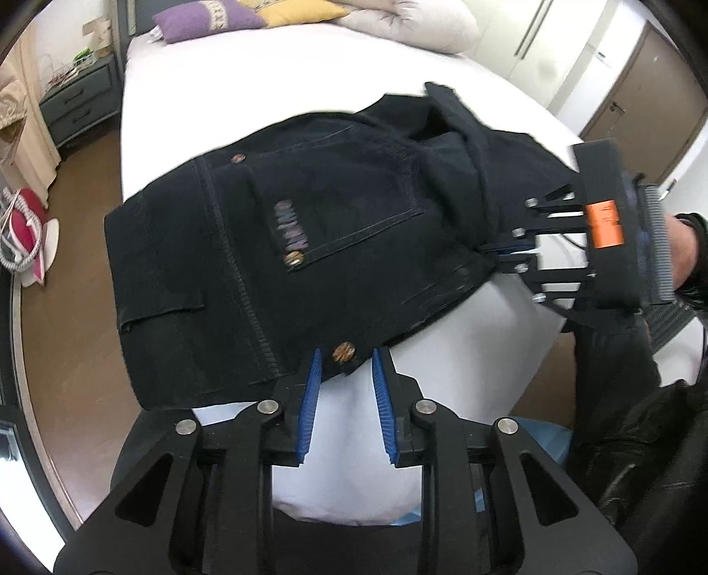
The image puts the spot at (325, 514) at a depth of 13.0 centimeters.
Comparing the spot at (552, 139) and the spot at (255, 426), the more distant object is the spot at (552, 139).
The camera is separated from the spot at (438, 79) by 58.7 centimeters.
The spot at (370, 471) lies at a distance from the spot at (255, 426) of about 12.7 centimeters.
